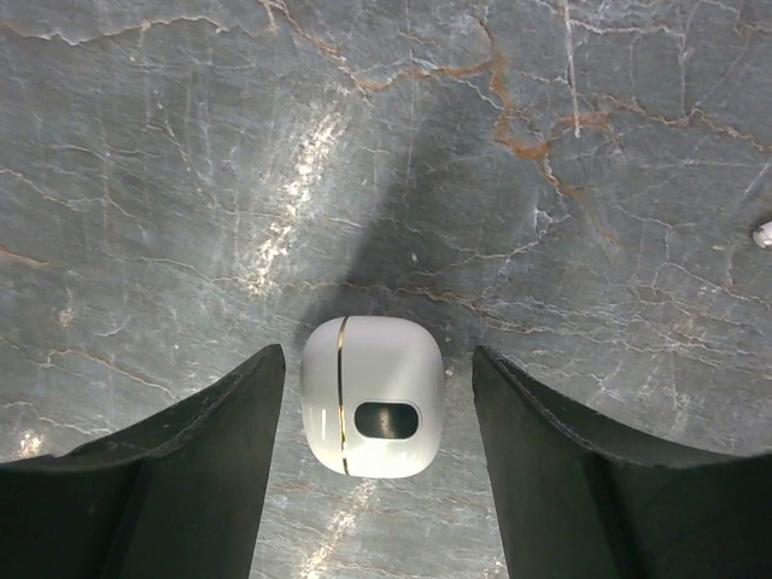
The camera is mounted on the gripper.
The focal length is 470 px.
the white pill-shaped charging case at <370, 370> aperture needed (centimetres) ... 4.3
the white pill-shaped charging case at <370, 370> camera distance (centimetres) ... 13.6
